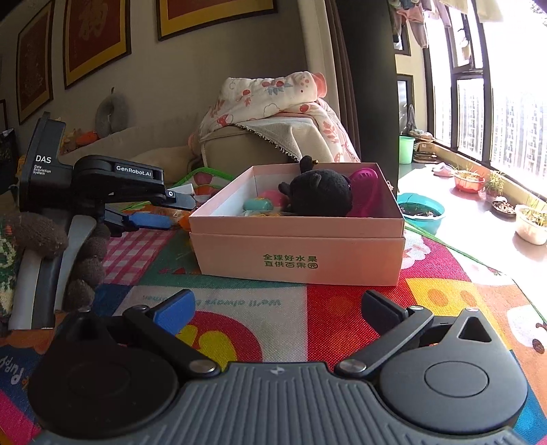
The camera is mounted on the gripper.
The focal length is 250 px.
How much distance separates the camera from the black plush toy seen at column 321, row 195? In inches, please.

around 12.0 in

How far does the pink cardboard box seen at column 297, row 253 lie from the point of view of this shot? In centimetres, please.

around 22.1 cm

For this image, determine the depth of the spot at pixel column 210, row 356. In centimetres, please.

around 17.0 cm

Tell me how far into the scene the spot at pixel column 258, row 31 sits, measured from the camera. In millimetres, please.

around 1035 mm

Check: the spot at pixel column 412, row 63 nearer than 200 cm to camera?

no

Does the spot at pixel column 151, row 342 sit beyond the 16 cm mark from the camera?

no

